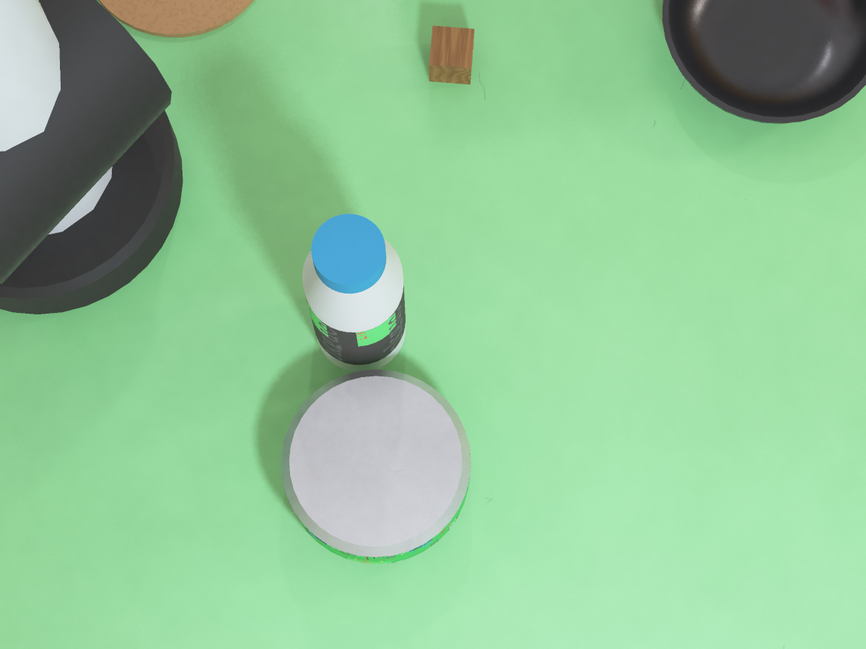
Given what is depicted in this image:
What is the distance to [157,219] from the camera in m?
0.763

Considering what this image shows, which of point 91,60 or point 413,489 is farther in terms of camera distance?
point 413,489

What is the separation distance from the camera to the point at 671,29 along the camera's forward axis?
799 mm

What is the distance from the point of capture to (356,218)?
664 mm

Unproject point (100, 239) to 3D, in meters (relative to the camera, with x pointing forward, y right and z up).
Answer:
(0.756, -0.153, 0.039)

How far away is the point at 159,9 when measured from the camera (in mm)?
820

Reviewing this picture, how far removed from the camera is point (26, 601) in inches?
29.45

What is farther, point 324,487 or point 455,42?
point 455,42

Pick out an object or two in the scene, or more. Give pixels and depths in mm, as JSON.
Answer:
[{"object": "block", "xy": [451, 55], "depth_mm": 796}, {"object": "bottle", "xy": [355, 293], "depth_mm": 673}]

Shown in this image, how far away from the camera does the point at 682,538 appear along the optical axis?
0.756m

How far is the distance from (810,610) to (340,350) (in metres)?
0.245

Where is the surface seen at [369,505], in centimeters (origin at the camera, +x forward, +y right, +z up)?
(72.4, -2.8, -8.0)

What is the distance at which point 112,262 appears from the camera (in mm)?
755

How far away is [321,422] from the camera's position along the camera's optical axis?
0.734m

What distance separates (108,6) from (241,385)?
20.6 centimetres

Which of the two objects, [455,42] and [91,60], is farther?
[455,42]

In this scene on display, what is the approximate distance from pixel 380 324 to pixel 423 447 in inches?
2.50

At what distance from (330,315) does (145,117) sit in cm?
11.9
